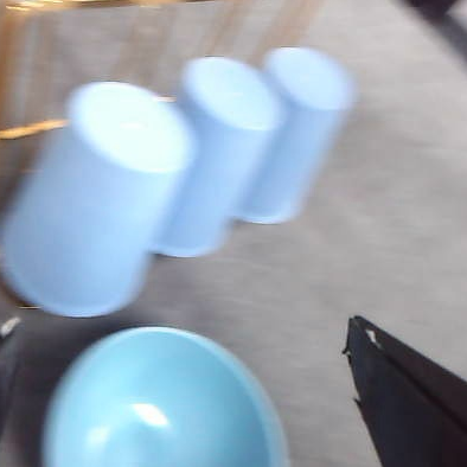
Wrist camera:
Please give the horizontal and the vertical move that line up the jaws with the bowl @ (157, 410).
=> left by 0.7 in, down by 5.9 in
